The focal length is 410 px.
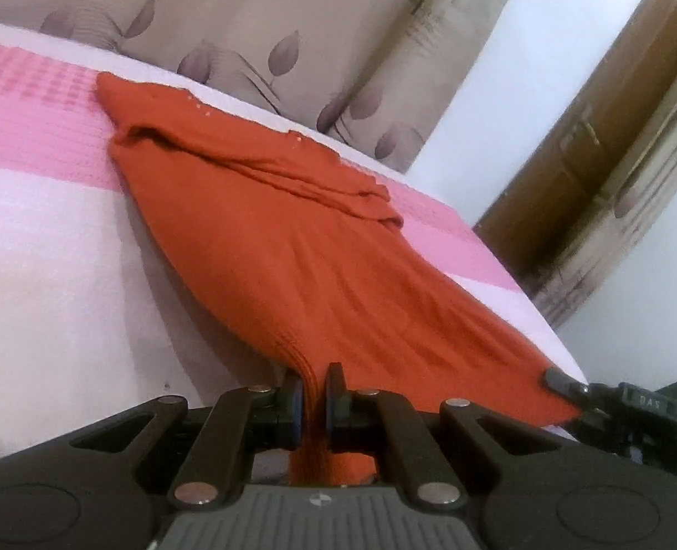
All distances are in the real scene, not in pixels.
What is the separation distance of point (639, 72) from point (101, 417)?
5.160 feet

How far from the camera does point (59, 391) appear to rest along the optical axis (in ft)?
0.527

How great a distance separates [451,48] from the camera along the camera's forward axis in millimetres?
731

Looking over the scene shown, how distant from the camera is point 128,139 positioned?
32.7cm

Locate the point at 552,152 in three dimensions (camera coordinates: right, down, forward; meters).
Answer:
(0.652, -0.370, 1.116)

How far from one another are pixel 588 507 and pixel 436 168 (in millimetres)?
1003

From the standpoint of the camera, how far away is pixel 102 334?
0.657 feet

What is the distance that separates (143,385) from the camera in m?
0.194

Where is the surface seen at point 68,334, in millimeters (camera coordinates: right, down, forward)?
(-141, 32, 186)

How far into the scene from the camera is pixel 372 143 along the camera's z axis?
2.761 ft

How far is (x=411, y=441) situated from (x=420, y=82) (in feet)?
2.666

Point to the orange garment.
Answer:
(302,260)

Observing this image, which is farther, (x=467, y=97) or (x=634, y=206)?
(x=634, y=206)

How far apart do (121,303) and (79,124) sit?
0.735 feet

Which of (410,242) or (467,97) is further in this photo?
(467,97)

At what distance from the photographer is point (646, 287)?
1400 mm

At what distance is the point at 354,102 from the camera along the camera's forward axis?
74.6cm

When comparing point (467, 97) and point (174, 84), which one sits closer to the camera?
point (174, 84)
